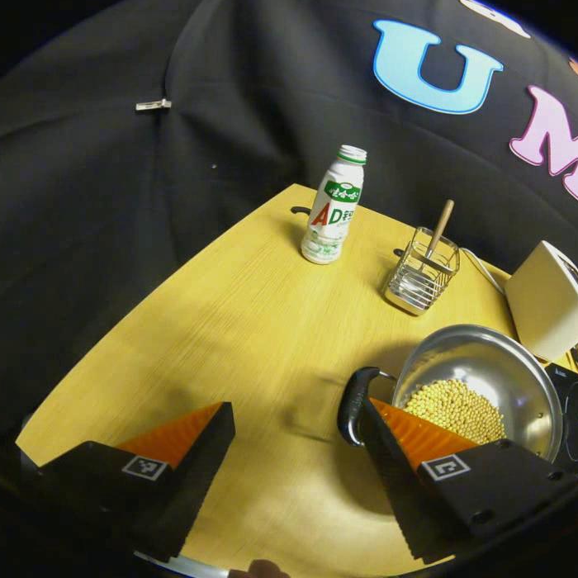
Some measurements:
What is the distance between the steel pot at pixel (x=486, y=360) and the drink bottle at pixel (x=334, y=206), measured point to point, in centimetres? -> 31.0
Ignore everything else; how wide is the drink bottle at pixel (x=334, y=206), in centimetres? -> 5.4
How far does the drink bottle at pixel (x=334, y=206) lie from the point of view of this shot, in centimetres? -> 32.8
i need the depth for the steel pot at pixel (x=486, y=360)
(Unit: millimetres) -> 281
